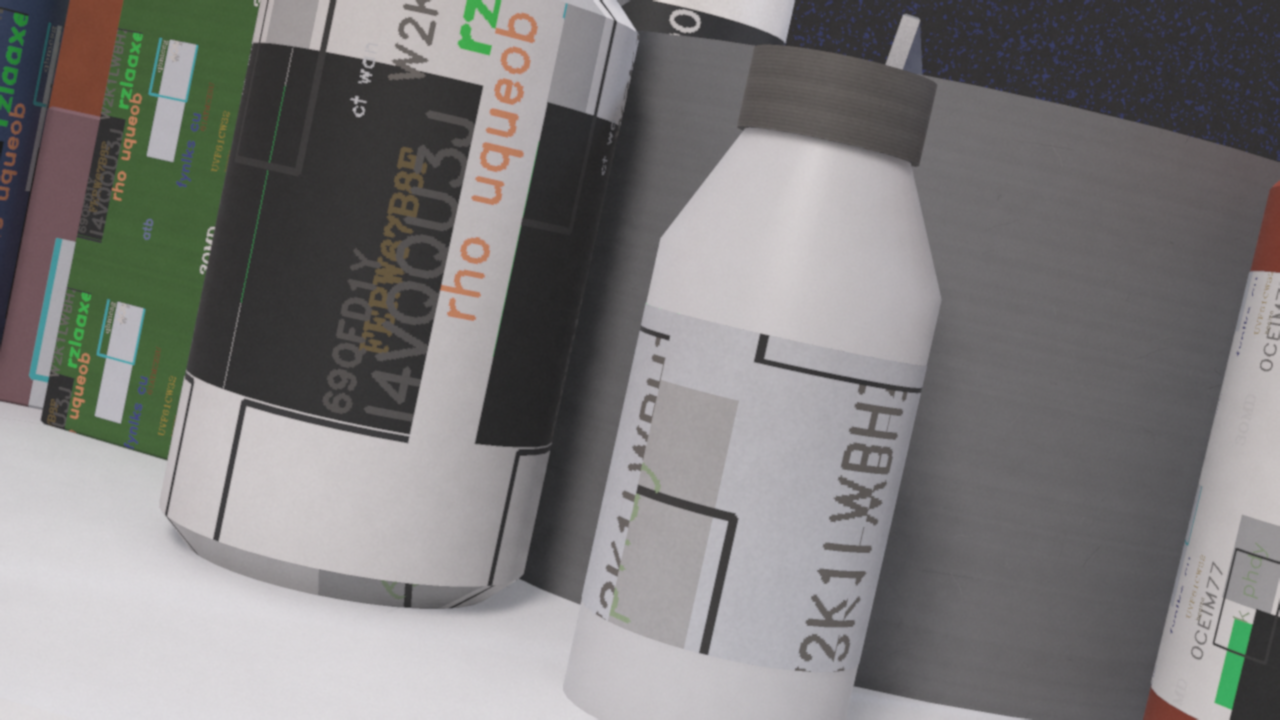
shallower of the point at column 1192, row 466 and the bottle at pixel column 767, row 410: the bottle at pixel column 767, row 410
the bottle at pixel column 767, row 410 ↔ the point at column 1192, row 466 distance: 0.123 meters
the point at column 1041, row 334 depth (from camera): 0.345 meters
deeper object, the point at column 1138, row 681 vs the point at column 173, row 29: the point at column 173, row 29
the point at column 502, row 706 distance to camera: 0.283 meters
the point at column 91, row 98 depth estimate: 1.289 meters
